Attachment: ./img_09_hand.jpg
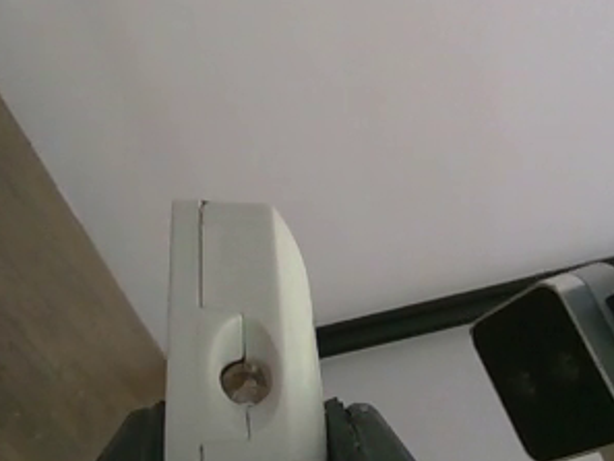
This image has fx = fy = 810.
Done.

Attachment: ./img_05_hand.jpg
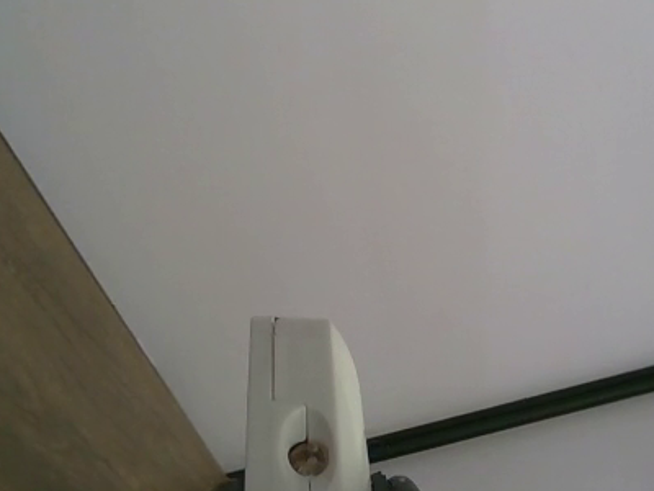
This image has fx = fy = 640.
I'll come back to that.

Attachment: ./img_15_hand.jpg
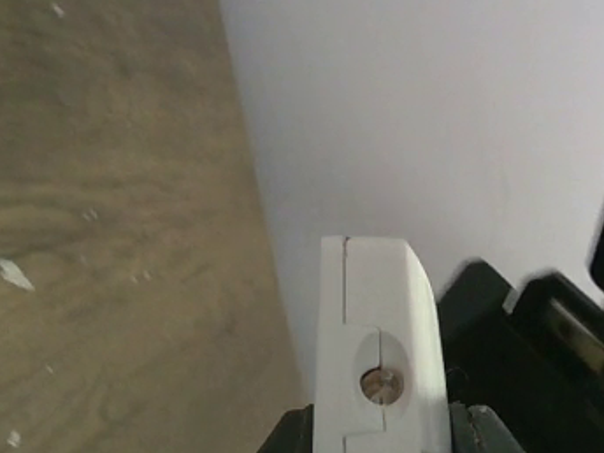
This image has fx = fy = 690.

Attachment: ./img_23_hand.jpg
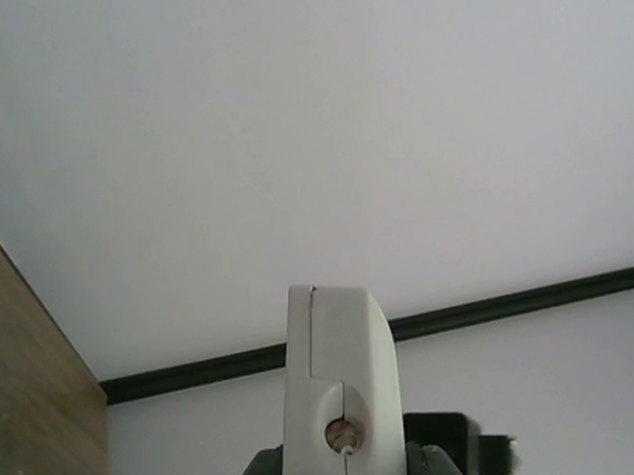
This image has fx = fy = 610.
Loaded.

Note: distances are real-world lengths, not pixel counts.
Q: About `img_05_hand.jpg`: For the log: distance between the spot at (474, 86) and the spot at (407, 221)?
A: 6.3in
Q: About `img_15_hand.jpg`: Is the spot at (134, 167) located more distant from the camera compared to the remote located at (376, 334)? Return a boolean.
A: true
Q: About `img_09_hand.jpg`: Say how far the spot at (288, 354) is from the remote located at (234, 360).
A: 0.2in
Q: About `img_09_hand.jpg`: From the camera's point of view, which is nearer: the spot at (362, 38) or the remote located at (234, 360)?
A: the remote located at (234, 360)
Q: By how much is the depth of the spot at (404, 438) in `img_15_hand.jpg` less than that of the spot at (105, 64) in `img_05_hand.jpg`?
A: 17.2in
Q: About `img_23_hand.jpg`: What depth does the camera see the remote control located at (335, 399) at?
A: 3.3in
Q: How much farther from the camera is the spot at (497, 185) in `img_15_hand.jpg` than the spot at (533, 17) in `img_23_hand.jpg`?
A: 4.3in
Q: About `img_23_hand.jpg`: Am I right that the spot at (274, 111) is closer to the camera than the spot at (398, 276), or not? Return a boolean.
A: true
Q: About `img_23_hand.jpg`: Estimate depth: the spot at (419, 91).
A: 26.0in
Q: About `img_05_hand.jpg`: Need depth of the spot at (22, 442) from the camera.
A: 15.4in
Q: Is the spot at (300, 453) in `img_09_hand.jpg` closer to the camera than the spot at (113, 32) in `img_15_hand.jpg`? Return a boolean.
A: true
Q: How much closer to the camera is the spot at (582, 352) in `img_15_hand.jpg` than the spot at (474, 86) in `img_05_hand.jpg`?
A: 14.8in
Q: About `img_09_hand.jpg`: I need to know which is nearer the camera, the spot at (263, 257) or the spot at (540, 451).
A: the spot at (263, 257)
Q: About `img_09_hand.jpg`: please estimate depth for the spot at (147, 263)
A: 33.2in
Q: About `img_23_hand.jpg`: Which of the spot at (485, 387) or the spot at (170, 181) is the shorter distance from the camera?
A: the spot at (170, 181)
